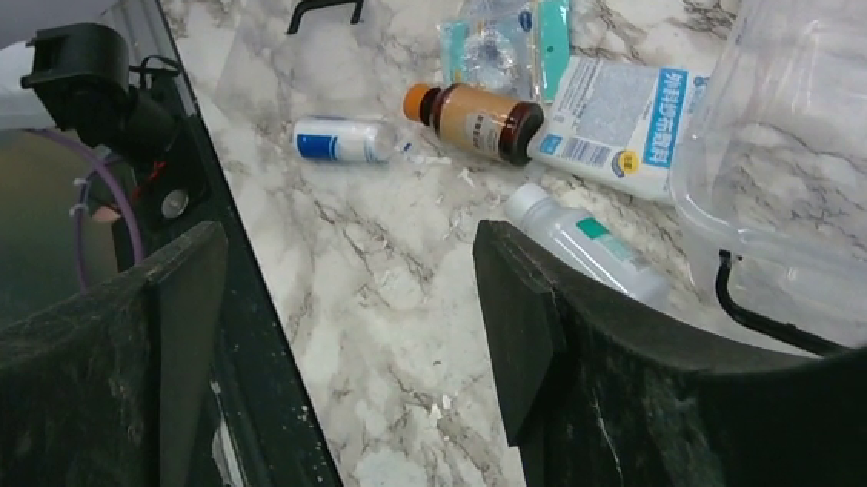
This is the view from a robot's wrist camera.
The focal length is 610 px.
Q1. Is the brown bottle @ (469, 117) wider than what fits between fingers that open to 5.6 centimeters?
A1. Nope.

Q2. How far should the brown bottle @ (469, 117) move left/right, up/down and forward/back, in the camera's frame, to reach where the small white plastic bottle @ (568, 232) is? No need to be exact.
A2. Right: 5 centimeters; down: 7 centimeters; back: 7 centimeters.

